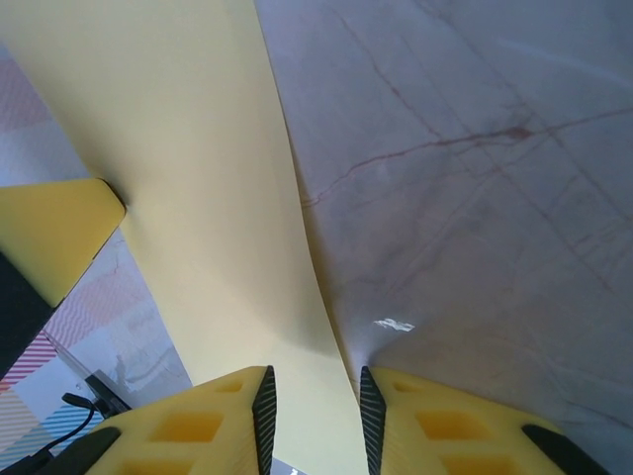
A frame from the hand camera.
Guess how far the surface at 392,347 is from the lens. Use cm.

The camera is separated from the surface at 392,347 by 8.2 cm.

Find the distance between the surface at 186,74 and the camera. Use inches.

The surface at 186,74 appears at a camera distance of 3.1 in.

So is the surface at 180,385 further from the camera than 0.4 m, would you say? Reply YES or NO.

NO

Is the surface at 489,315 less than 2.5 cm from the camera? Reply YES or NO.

NO

